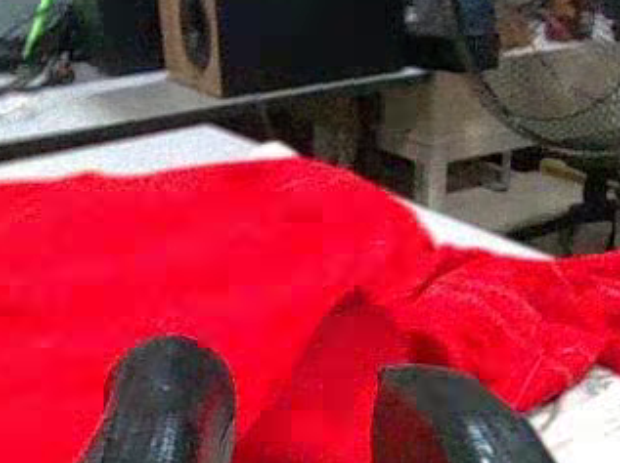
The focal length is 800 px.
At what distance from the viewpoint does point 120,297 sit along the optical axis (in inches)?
16.30

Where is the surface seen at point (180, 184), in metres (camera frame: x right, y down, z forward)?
(-0.090, -0.032, 0.554)

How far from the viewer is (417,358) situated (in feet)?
0.899

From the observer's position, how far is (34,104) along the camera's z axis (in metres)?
0.996

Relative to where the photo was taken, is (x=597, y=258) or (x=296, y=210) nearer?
(x=597, y=258)

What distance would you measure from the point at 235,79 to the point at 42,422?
70.0 centimetres

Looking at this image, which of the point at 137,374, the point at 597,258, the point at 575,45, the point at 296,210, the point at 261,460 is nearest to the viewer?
the point at 137,374

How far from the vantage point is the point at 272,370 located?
8.95 inches

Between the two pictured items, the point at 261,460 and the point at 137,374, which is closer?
the point at 137,374

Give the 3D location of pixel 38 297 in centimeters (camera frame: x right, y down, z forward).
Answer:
(-14.1, 3.4, 40.2)

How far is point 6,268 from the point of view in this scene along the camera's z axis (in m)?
0.447

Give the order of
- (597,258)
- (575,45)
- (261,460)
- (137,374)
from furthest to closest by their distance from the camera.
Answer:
(575,45), (597,258), (261,460), (137,374)

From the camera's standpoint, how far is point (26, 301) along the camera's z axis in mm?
395

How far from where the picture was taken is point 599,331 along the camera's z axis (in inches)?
13.64

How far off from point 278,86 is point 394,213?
531 mm

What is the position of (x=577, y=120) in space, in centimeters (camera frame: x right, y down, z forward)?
(26.7, -10.9, 84.8)

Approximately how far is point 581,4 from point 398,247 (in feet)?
1.669

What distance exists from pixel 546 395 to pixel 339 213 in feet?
0.691

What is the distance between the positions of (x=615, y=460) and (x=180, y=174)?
37.6 cm

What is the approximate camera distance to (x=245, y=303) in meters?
0.402

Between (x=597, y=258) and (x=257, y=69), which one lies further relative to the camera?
(x=257, y=69)

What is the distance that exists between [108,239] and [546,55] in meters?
0.548

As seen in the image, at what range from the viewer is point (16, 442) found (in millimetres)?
279
